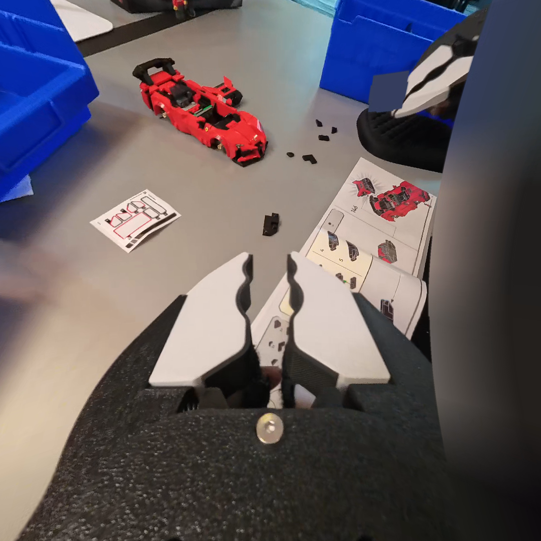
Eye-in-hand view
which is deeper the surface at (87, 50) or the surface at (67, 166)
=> the surface at (87, 50)
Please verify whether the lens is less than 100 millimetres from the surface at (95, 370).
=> no
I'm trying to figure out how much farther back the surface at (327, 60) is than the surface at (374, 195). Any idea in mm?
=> 75 millimetres
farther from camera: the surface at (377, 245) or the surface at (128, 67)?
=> the surface at (128, 67)
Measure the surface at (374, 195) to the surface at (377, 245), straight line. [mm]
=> 87 millimetres
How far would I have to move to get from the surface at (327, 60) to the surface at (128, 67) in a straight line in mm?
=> 322 millimetres
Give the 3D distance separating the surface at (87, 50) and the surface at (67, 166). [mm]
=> 257 millimetres
